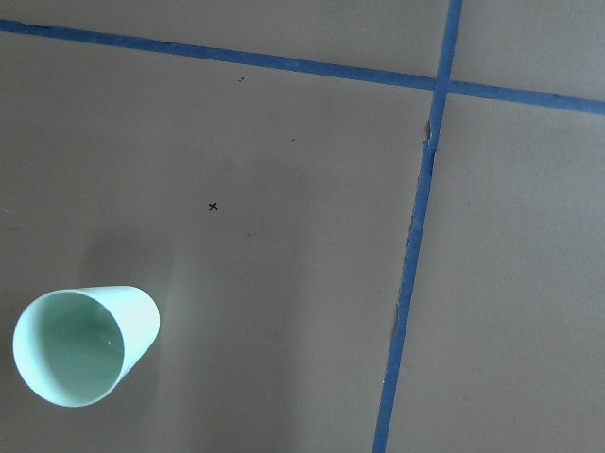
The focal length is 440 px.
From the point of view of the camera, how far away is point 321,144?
1.155 feet

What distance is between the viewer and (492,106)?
1.126 feet

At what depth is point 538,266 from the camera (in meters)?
0.342

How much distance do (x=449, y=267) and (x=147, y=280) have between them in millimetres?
245

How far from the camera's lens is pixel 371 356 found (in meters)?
0.351

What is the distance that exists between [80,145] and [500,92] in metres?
0.343

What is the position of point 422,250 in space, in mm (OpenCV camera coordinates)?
(94, 20, 348)

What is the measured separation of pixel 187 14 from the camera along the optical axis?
35.8 cm

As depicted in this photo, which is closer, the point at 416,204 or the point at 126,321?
the point at 126,321

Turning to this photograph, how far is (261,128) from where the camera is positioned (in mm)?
355

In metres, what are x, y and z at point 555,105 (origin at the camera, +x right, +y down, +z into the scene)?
(0.196, -0.094, 0.340)

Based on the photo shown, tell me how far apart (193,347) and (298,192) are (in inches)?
6.10

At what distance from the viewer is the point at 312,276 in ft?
1.160

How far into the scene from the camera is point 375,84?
34.9cm

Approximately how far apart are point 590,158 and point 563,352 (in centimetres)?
15.4

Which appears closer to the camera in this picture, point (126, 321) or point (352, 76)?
point (126, 321)

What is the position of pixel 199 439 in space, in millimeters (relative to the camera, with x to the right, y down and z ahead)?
(-86, 177, 361)

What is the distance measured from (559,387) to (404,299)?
139mm

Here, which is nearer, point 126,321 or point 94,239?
point 126,321

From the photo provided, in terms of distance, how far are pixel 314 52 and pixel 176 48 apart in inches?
4.47

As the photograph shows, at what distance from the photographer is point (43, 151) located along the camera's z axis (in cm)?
36.7
